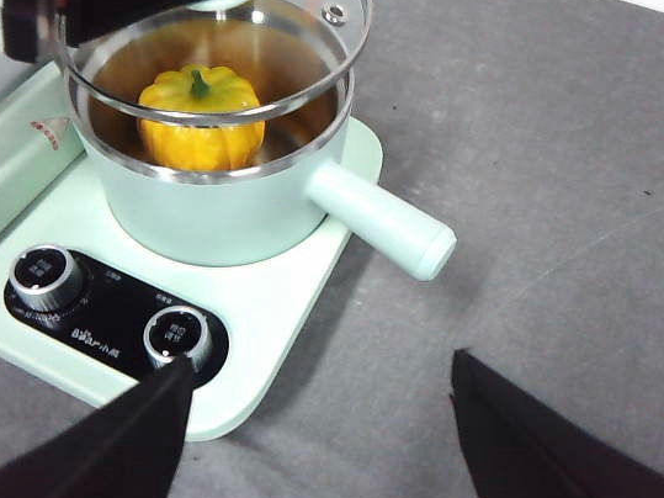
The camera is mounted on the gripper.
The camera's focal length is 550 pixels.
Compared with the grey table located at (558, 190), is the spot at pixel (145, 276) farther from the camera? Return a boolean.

false

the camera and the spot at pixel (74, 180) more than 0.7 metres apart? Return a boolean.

false

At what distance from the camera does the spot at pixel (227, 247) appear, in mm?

318 millimetres

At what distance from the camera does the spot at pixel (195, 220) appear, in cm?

29.5 centimetres

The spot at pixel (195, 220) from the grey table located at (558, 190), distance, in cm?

31.5 centimetres

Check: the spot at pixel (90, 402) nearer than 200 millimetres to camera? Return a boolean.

false

